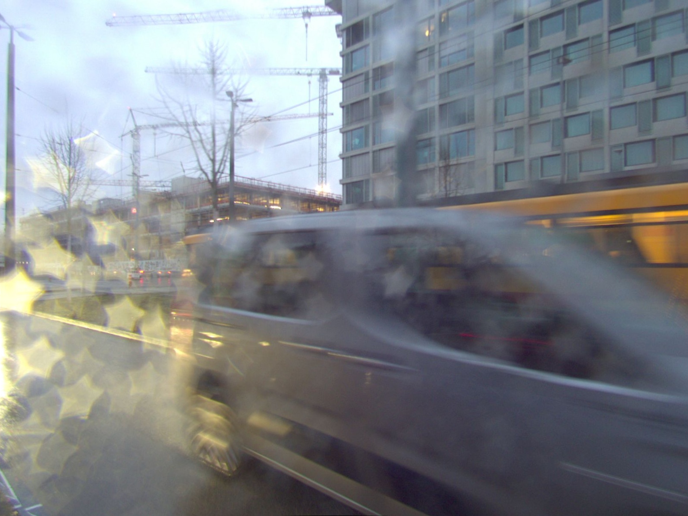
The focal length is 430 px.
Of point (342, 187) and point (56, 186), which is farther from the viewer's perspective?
point (342, 187)

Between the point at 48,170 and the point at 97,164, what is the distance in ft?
6.59

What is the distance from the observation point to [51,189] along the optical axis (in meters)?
16.3

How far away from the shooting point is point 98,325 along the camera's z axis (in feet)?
32.8

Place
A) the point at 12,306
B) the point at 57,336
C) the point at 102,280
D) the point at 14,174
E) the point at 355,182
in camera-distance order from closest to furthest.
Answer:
1. the point at 57,336
2. the point at 12,306
3. the point at 14,174
4. the point at 355,182
5. the point at 102,280

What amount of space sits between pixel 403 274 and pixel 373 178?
157ft

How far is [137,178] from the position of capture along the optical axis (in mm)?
51535

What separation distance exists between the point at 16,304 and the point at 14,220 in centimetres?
494

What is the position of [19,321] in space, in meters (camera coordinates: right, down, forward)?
(-9.10, 1.73, 11.92)

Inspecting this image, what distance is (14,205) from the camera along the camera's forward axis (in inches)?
775

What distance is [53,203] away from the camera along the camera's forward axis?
16.2 meters

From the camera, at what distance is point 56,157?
635 inches

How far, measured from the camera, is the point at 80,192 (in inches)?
628

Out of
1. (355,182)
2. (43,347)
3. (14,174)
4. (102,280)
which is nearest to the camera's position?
(43,347)

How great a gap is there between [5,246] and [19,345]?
14.4 meters

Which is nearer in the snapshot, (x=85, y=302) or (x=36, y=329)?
(x=36, y=329)

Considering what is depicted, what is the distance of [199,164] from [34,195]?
1041 centimetres

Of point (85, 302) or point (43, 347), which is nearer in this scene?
point (43, 347)

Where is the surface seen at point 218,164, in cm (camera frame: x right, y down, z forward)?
(-283, -204, 961)

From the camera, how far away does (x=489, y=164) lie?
3785 cm

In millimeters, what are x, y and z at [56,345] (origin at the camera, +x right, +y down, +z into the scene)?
(-5590, 1658, 8294)

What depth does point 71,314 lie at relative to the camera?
1252 centimetres

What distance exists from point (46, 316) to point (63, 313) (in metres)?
0.46
